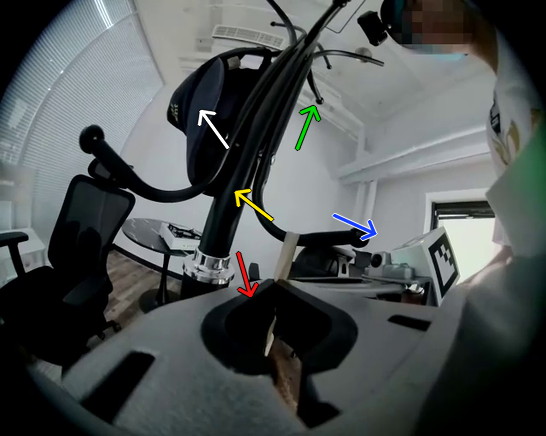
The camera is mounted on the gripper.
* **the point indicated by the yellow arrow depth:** 0.12 m
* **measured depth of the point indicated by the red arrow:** 0.08 m
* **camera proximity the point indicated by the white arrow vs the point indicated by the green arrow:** the point indicated by the white arrow
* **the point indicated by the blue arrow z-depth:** 1.32 m
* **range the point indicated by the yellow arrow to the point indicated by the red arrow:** 0.09 m
